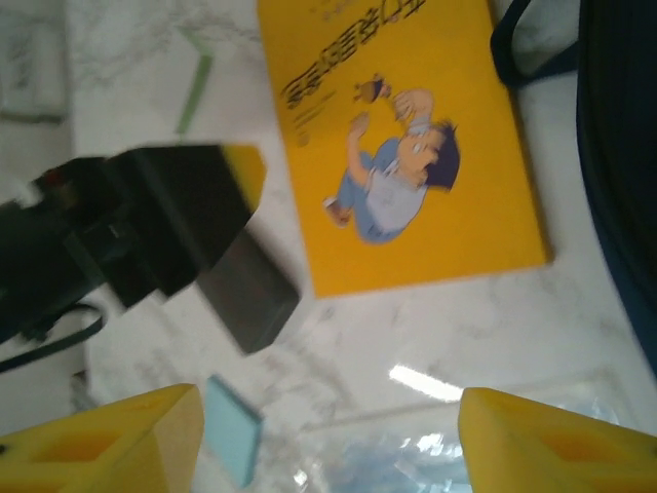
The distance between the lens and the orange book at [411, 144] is 21 centimeters.
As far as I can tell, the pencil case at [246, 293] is 31 centimeters from the camera.
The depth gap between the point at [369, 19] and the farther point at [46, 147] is 31 centimeters.
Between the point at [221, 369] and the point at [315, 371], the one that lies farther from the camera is the point at [221, 369].
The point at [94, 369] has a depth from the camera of 59 centimeters.
